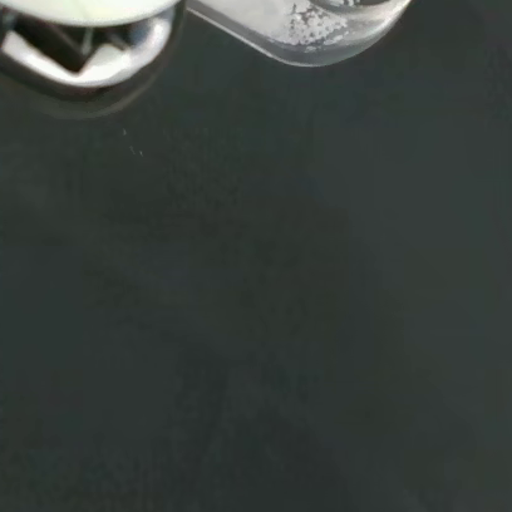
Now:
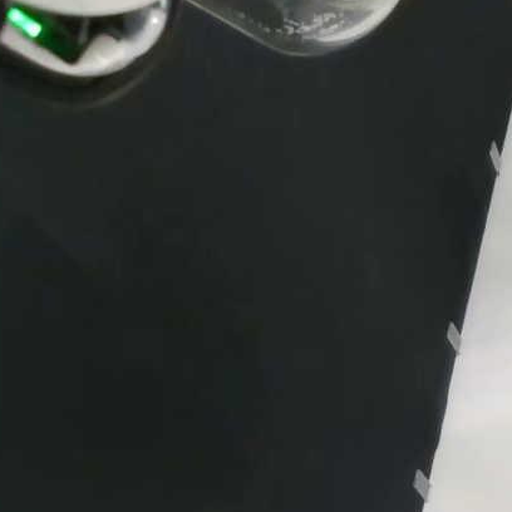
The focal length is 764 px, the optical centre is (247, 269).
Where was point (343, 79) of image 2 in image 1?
[433, 103]
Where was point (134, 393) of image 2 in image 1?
[254, 446]
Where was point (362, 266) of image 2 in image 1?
[485, 294]
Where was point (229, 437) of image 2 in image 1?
[364, 488]
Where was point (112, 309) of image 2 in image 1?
[219, 360]
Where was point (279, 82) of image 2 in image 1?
[364, 114]
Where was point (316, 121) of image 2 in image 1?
[410, 148]
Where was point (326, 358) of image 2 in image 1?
[461, 395]
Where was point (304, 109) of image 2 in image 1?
[395, 138]
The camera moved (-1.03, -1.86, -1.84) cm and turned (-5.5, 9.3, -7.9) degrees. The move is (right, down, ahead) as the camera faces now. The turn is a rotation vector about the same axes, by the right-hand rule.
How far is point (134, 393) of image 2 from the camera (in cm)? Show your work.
Same point in image 1: (254, 446)
Lens distortion: small
With the camera's turn undone = (254, 446) rotated by (5.5, -9.3, 7.9) degrees = (111, 363)
Parallax in y = 363 - 393 = -30 px
Pixels from centre = 363 - 269 = 94 px
Depth = (focal length × move down - pixels from centre × move ahead) / parallax = (764 × (-1.86) - 94 × (-1.84)) / (-30) = (-1421.04 - (-172.96)) / (-30) = -1248.08 / (-30) = 41.6 cm
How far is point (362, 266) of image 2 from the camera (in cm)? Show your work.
Same point in image 1: (485, 294)
Lens distortion: small
With the camera's turn undone = (485, 294) rotated by (5.5, -9.3, 7.9) degrees = (354, 244)
Parallax in y = 244 - 266 = -22 px
Pixels from centre = 244 - 269 = -25 px
Depth = (focal length × move down - pixels from centre × move ahead) / parallax = (764 × (-1.86) - (-25) × (-1.84)) / (-22) = (-1421.04 - 46) / (-22) = -1467.04 / (-22) = 66.7 cm
